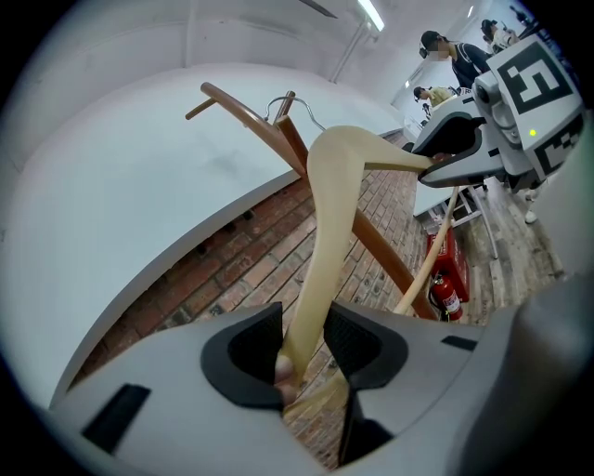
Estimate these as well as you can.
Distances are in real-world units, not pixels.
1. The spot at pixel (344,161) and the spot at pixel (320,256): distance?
7.6 centimeters
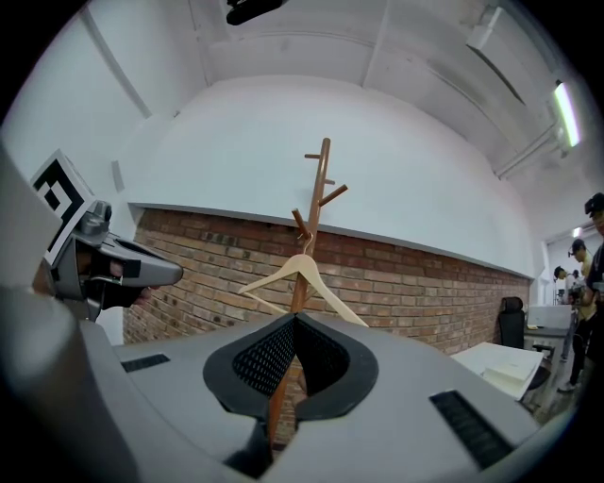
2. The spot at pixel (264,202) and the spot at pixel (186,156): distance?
70.2 centimeters
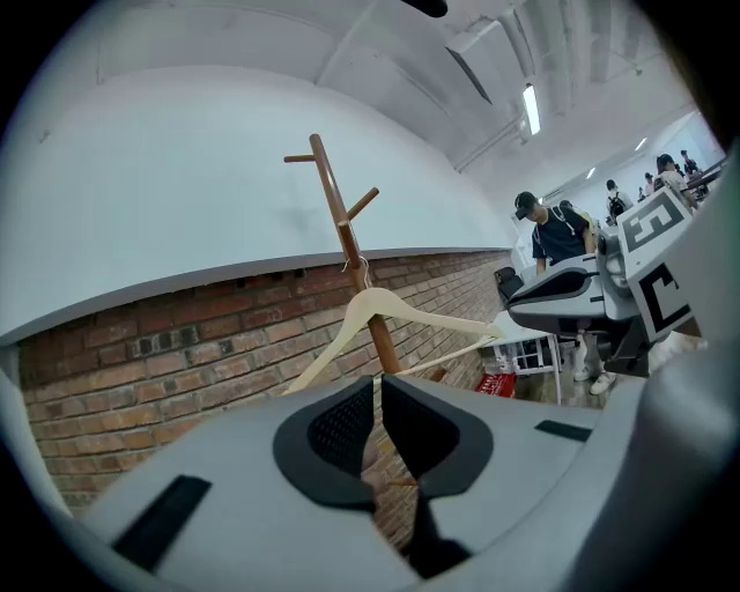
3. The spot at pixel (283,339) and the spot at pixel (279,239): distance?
28.8 centimeters
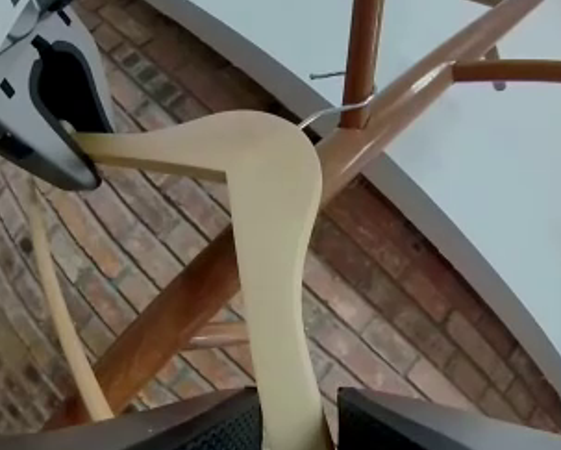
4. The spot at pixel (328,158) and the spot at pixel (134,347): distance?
15.4 centimeters
